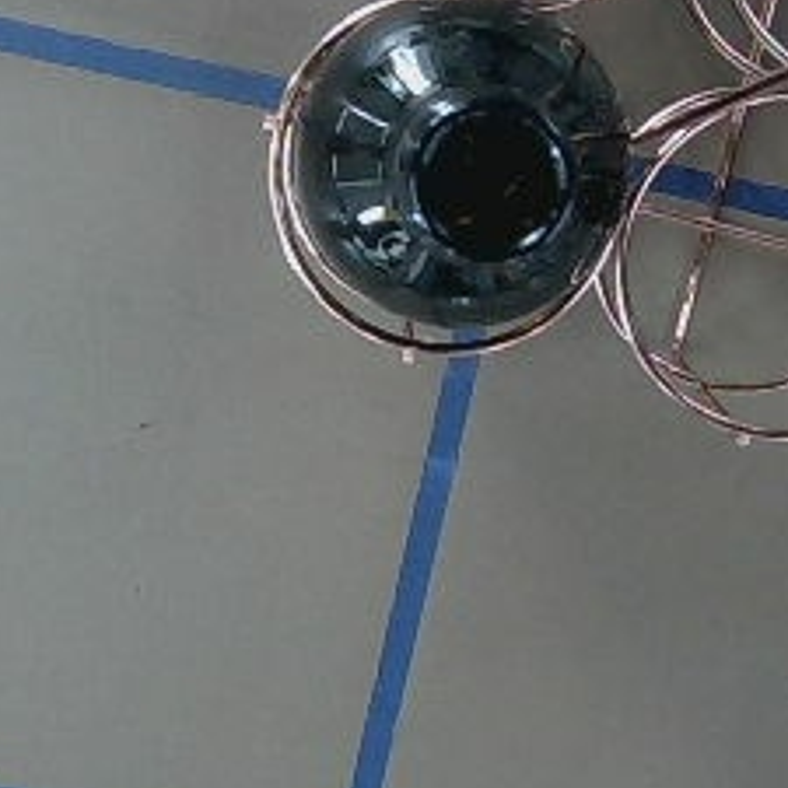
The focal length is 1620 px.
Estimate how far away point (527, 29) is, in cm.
34.4
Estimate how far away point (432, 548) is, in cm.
51.6
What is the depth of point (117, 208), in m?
0.49
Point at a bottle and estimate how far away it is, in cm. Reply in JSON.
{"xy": [457, 176], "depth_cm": 24.6}
